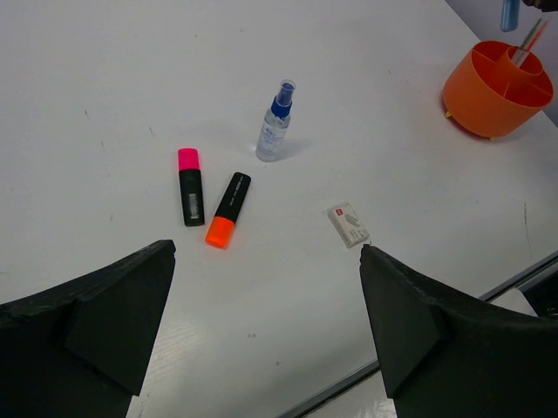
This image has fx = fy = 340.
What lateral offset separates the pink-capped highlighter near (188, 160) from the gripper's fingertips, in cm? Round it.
11 to the left
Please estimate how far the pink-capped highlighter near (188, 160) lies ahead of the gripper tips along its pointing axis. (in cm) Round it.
24
